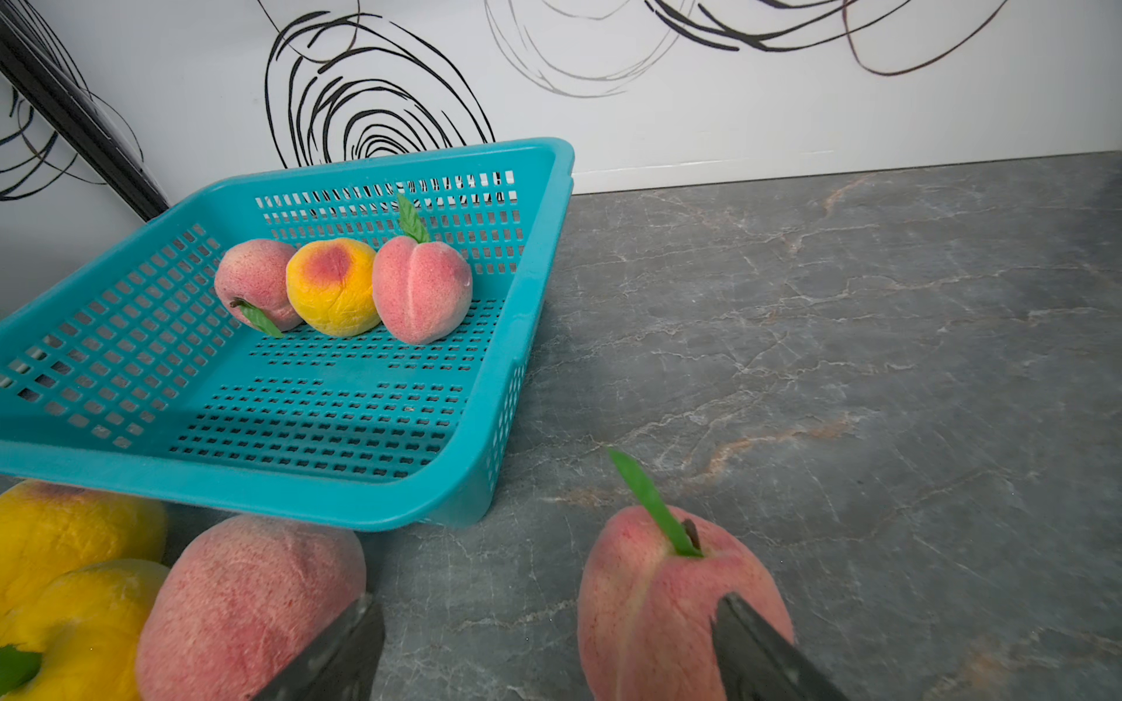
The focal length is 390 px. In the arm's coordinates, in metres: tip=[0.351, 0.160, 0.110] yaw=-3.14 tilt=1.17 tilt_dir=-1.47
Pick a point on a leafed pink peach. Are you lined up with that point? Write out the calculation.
Leafed pink peach: pixel (657, 606)
Spot straight below the gripper: (586, 613)
Error right in the picture: about 0.024 m
Error up in the picture: about 0.000 m
Picture right, in the arm's axes = (cos(yaw), sin(yaw)) = (cos(-3.14), sin(-3.14)) = (-1.000, -0.002)
Picture up, in the arm's axes = (-sin(yaw), cos(yaw)) = (0.002, -1.000)
Move = error right * picture right + error up * picture up = 0.024 * (-1.000, -0.002) + 0.000 * (0.002, -1.000) = (-0.024, 0.000) m
Target = tip + move = (0.351, 0.160) + (-0.024, 0.000) = (0.327, 0.160) m
Length of the move = sqrt((-0.024)^2 + 0.000^2) = 0.024 m
Lined up (within 0.02 m)? 0.024 >= 0.02, so no
